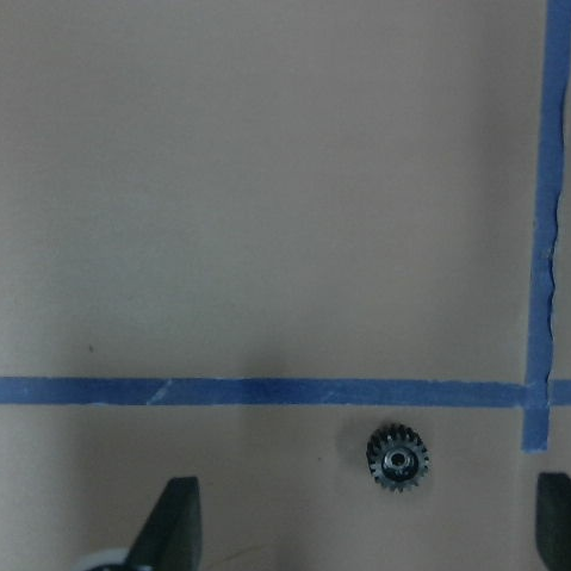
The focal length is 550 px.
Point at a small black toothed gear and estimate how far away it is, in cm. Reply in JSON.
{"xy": [396, 452], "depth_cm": 17.9}
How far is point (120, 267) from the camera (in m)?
0.176
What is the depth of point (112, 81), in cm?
17.1
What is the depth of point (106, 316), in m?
0.177
